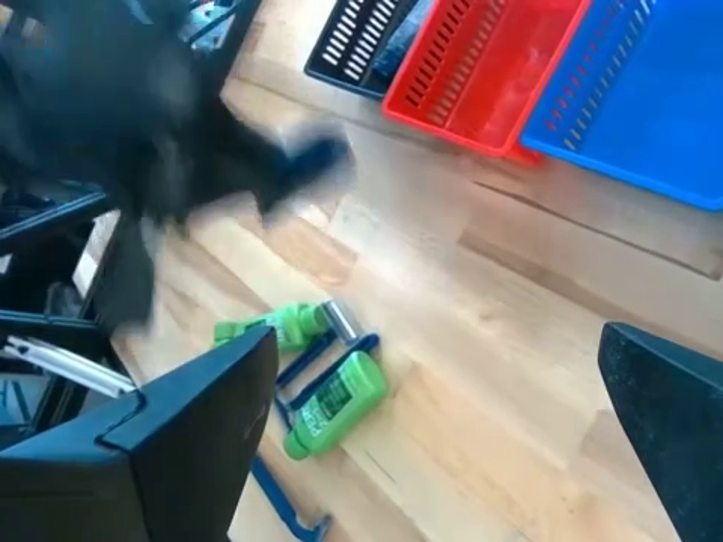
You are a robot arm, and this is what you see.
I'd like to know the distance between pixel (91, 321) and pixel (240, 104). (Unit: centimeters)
33 centimeters
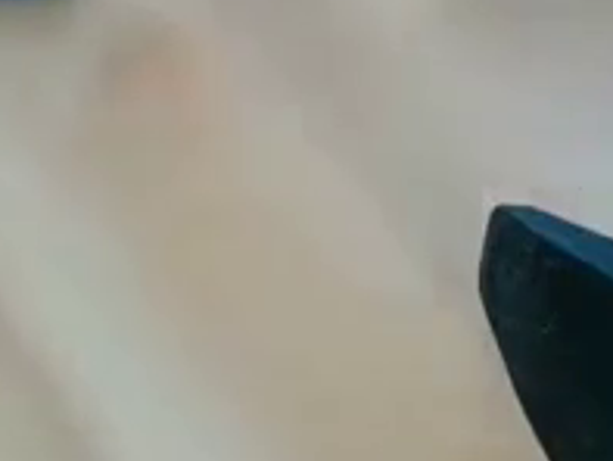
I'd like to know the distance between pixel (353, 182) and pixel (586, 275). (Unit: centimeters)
16 centimeters
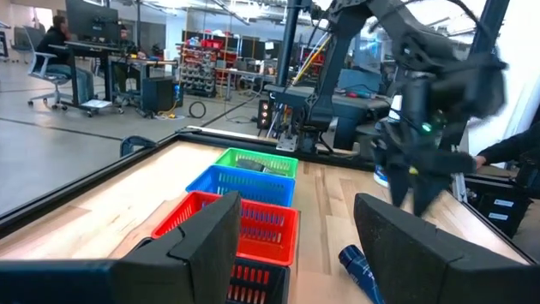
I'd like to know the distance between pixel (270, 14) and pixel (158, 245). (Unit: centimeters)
411 centimeters
